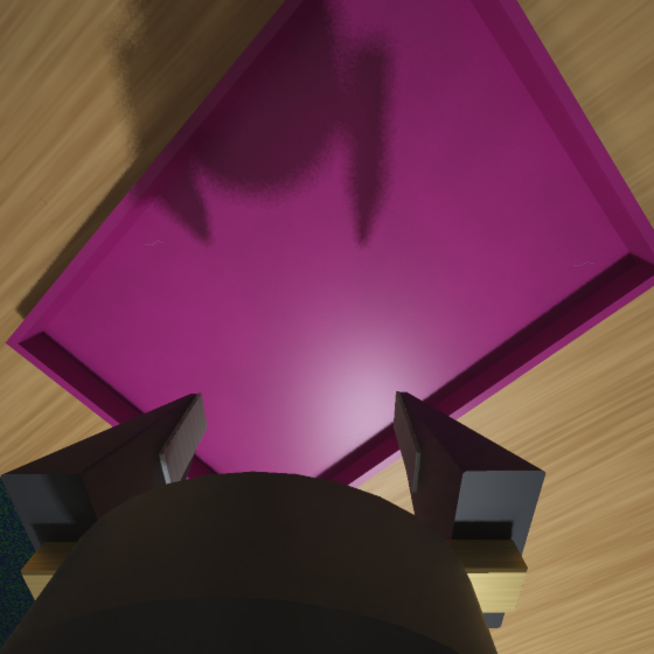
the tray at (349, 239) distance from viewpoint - 15.9cm
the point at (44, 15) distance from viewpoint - 13.6cm
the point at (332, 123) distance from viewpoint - 14.3cm
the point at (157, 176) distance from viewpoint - 14.0cm
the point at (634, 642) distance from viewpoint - 25.1cm
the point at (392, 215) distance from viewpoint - 15.4cm
